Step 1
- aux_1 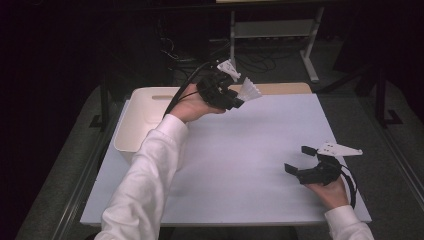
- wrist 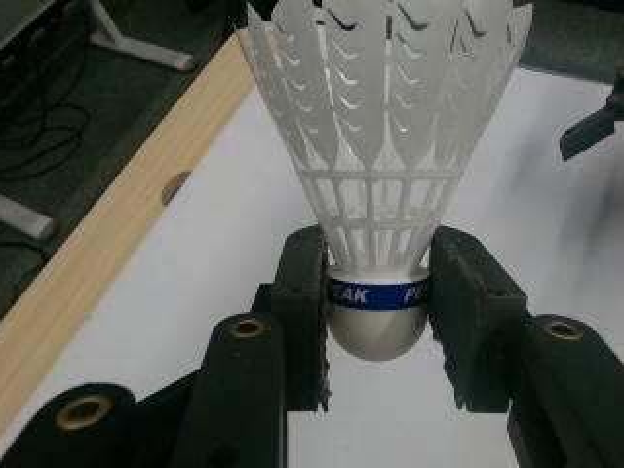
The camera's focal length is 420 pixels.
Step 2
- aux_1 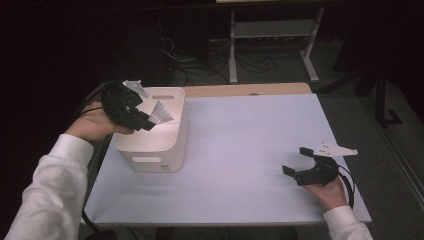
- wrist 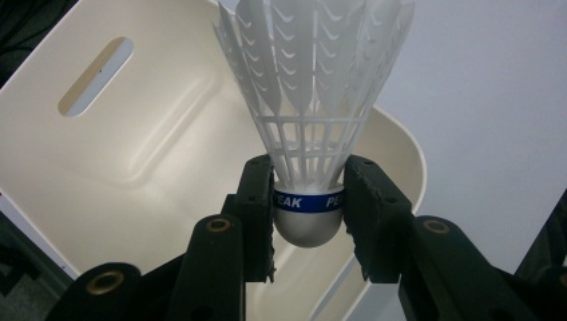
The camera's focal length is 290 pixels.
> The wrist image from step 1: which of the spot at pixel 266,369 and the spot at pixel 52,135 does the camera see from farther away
spot at pixel 52,135
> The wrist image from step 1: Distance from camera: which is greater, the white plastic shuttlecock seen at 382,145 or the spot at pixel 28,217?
spot at pixel 28,217
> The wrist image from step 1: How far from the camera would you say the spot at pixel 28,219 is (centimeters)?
132.4
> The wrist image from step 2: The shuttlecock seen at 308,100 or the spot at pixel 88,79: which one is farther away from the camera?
spot at pixel 88,79
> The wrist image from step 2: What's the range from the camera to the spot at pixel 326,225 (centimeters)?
9.3
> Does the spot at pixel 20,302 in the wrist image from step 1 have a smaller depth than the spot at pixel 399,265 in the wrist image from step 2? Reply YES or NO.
NO
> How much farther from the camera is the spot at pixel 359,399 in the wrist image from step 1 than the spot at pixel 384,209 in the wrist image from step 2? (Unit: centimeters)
23.2
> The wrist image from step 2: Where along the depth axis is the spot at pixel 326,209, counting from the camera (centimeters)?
9.1
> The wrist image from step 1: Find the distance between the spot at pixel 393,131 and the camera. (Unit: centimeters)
6.8
